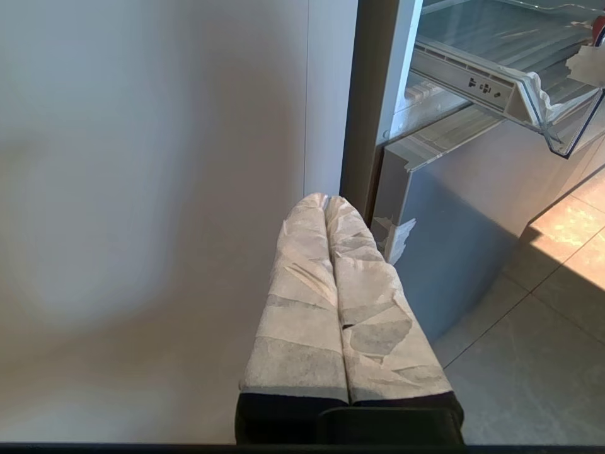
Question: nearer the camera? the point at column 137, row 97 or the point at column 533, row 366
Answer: the point at column 137, row 97

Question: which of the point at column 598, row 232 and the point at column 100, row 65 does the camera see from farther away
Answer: the point at column 598, row 232

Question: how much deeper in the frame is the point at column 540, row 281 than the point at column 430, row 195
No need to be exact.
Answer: about 31 inches

